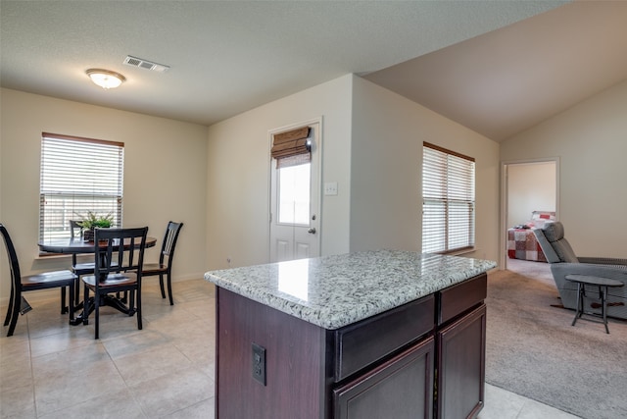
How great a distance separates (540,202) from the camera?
27.4 ft

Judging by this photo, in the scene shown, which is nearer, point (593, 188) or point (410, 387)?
point (410, 387)

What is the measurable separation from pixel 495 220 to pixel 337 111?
14.5 ft

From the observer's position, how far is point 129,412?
5.96 ft

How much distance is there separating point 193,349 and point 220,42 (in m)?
2.48

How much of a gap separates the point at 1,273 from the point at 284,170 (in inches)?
135

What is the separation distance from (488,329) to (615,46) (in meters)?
3.65

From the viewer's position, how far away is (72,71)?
10.3 ft

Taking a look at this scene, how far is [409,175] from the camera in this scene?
3.98m

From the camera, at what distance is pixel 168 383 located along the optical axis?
2129 millimetres

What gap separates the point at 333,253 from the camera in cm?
324

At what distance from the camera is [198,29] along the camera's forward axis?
7.94 feet

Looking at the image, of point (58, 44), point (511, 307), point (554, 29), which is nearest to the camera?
point (58, 44)

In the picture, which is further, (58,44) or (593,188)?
(593,188)

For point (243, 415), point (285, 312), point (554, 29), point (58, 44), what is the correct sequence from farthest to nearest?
point (554, 29), point (58, 44), point (243, 415), point (285, 312)

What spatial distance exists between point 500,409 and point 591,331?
2.00 meters

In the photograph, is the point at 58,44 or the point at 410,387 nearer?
the point at 410,387

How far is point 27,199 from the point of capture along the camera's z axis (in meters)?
3.80

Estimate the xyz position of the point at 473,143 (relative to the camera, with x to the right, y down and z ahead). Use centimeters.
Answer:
(267, -109, 539)

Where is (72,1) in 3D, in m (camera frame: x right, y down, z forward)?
(-1.55, -1.33, 2.07)

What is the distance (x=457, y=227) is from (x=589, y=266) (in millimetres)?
1809

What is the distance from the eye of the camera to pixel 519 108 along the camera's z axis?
4.85 metres

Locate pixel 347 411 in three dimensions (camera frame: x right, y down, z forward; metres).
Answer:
(0.09, 0.57, 0.91)
